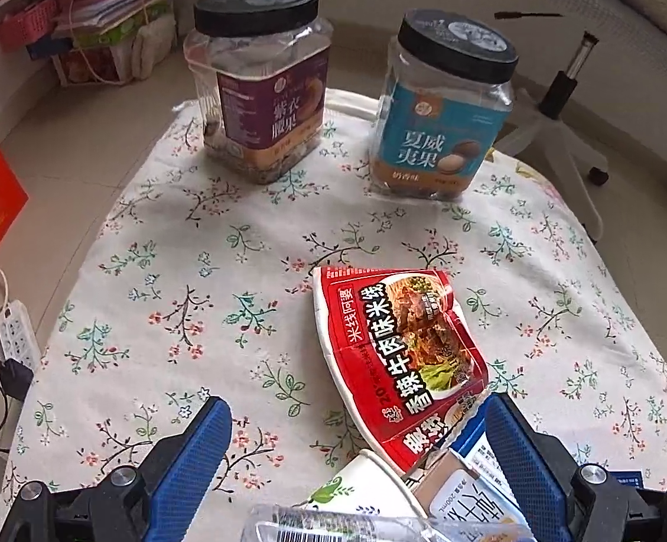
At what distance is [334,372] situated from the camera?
0.674 ft

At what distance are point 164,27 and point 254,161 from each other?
935 millimetres

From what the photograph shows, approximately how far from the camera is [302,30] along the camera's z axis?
22.3 cm

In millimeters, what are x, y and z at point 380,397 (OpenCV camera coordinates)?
(27, 73, 200)

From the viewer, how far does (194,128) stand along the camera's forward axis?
1.161 feet

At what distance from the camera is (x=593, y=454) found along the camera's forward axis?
0.719 ft

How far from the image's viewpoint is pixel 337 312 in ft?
0.74

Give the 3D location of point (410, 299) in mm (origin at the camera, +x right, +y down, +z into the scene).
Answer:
(46, 17, 215)

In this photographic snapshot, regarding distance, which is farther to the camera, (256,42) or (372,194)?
(372,194)

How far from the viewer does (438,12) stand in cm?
23.6

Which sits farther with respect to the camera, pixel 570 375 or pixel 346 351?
pixel 570 375

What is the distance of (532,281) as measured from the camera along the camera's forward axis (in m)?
0.29

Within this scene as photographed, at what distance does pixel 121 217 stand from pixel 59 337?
123 millimetres

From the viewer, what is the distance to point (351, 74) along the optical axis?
3.015ft

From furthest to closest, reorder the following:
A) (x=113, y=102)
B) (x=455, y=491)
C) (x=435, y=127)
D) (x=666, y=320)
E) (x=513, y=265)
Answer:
(x=113, y=102)
(x=666, y=320)
(x=513, y=265)
(x=435, y=127)
(x=455, y=491)

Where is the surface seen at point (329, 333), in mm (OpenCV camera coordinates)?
(-3, 37, 218)

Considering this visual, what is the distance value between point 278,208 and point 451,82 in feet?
0.56

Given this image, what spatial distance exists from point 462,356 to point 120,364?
0.769ft

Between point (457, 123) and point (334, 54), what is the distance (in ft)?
3.01

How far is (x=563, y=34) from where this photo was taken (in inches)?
30.08

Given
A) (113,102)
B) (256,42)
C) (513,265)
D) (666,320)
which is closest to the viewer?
(256,42)

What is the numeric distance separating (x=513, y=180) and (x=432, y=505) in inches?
12.98
